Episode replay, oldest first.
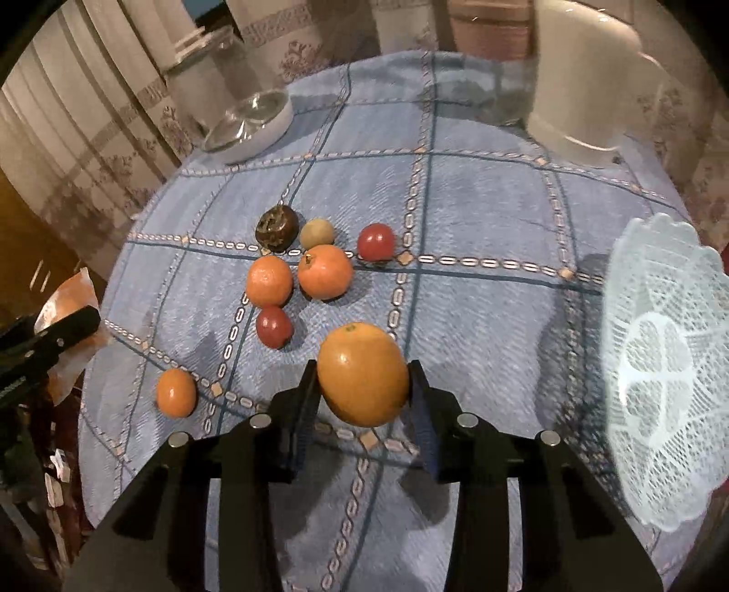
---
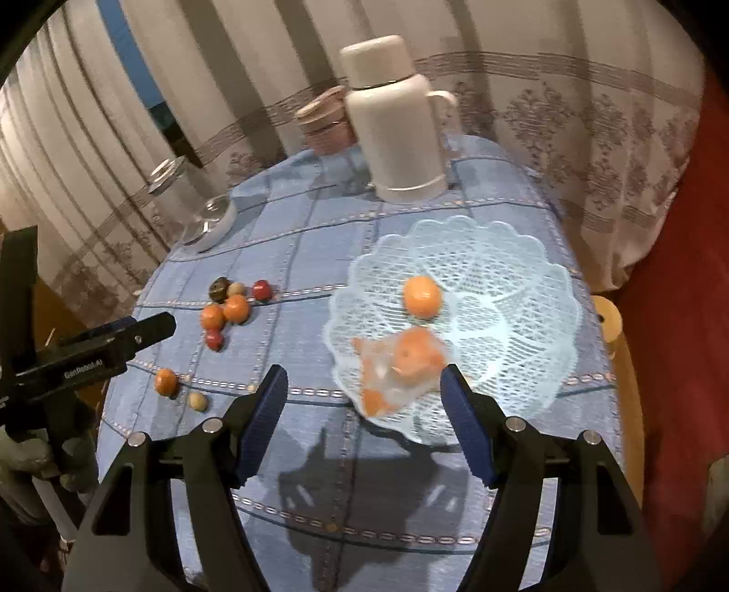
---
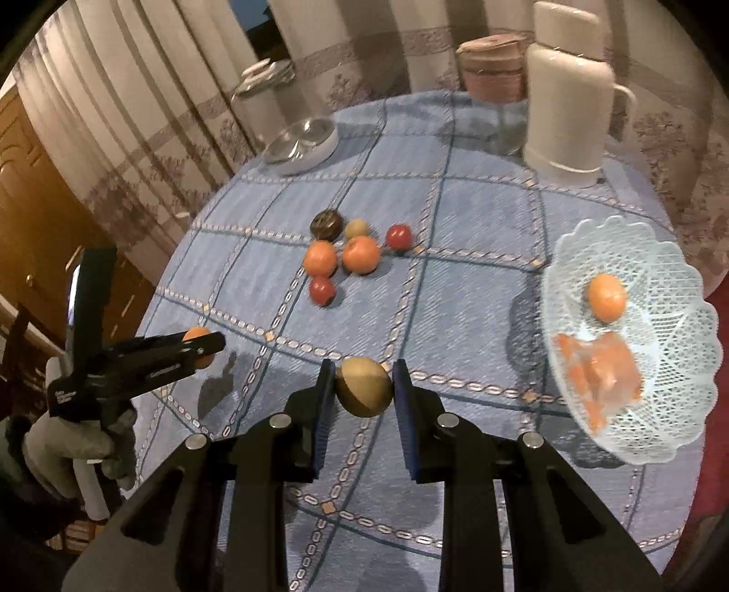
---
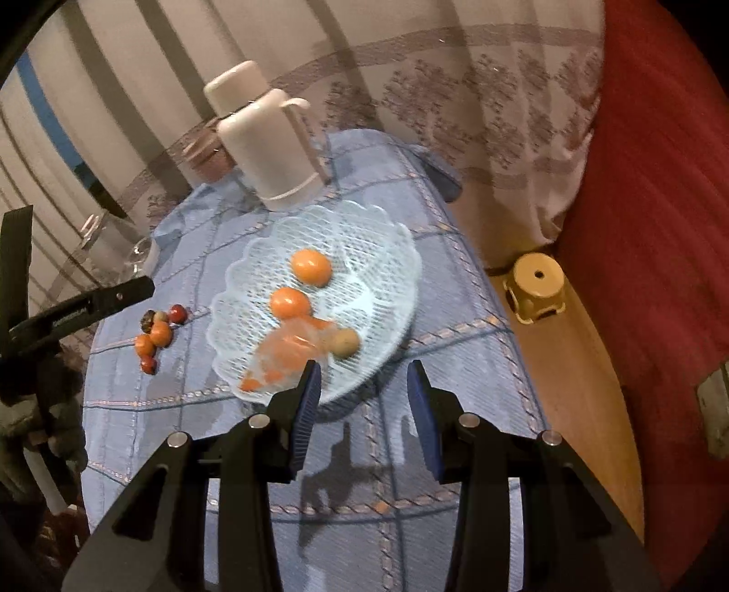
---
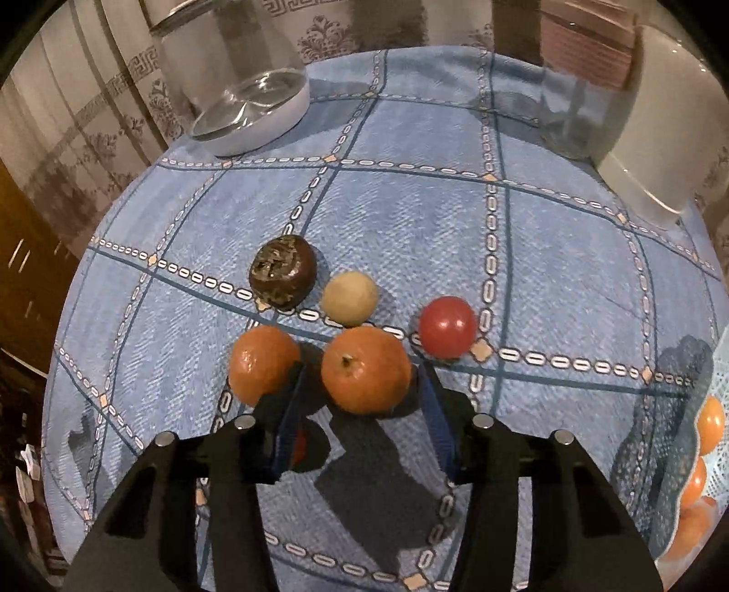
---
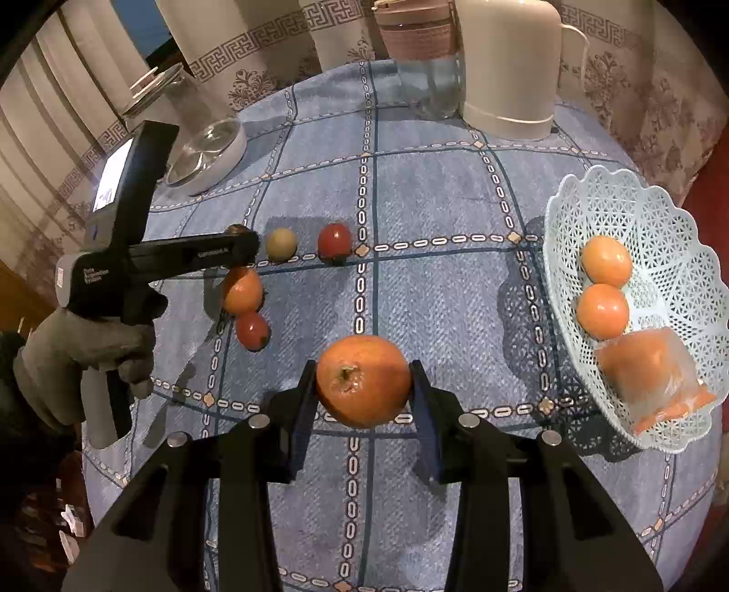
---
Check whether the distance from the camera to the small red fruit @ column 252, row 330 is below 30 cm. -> yep
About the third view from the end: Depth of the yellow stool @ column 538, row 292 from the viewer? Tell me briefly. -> The yellow stool @ column 538, row 292 sits about 80.2 cm away.
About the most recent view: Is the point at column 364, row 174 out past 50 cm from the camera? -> nope
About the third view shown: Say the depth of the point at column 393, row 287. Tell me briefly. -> Around 27.5 cm.
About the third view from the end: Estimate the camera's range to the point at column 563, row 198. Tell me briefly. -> About 69.0 cm.
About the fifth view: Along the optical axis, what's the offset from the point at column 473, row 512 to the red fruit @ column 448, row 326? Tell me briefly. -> The gap is 7.7 cm.
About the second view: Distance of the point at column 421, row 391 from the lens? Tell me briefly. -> Its depth is about 20.6 cm.
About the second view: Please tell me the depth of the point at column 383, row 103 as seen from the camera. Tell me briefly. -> The point at column 383, row 103 sits about 28.2 cm away.
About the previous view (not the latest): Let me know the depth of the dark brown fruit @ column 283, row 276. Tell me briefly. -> The depth is 14.6 cm.
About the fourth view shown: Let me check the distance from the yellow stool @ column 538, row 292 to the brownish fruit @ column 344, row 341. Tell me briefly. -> Just about 82.7 cm.
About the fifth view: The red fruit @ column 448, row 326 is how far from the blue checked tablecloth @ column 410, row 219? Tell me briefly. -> Just about 8.0 cm.
